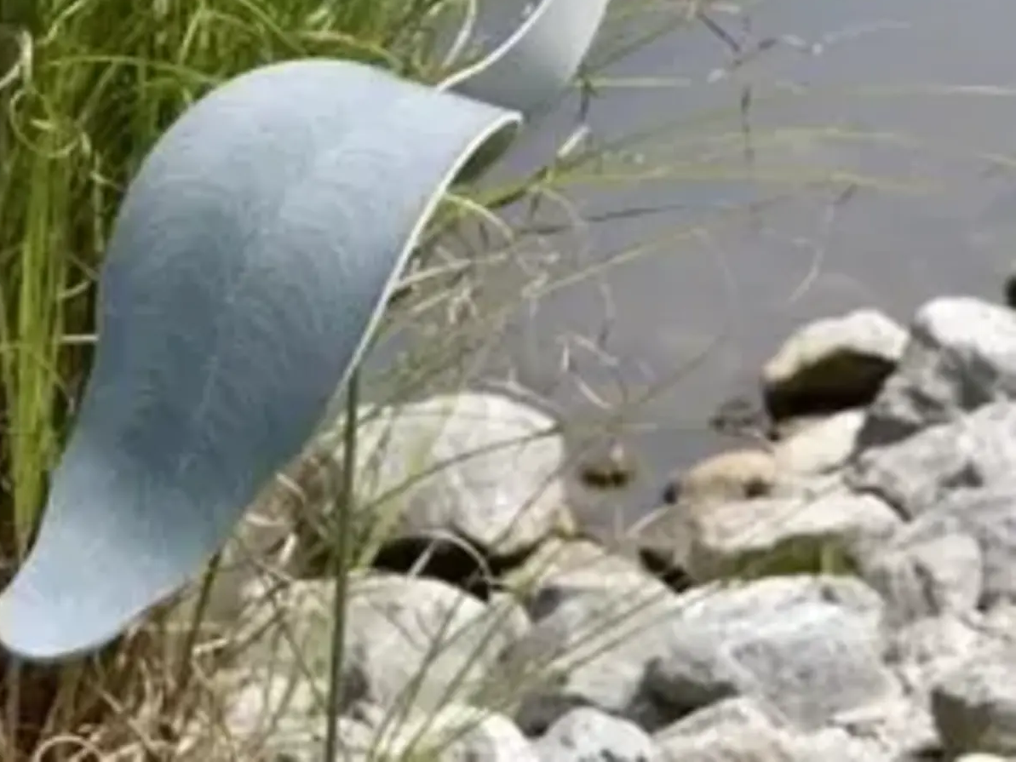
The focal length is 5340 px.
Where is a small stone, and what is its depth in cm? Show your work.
Position in the image: (777, 650)
Opposite edges: (651, 661), (881, 644)
Size in pixels = sqrt((881 - 651)^2 + (661 - 644)^2) = 231 px
Actual size ≈ 13.5 cm
Distance = focal length * actual size / size in pixels = 5340 * 13.5 / 231 = 312.1 cm
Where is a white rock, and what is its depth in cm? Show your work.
Position in the image: (450, 472)
Opposite edges: (301, 466), (563, 475)
Size in pixels = sqrt((563 - 301)^2 + (475 - 466)^2) = 262 px
Actual size ≈ 16.6 cm
Distance = focal length * actual size / size in pixels = 5340 * 16.6 / 262 = 338.3 cm
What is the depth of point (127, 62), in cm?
238.4
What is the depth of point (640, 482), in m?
3.918
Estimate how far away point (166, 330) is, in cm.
172.1
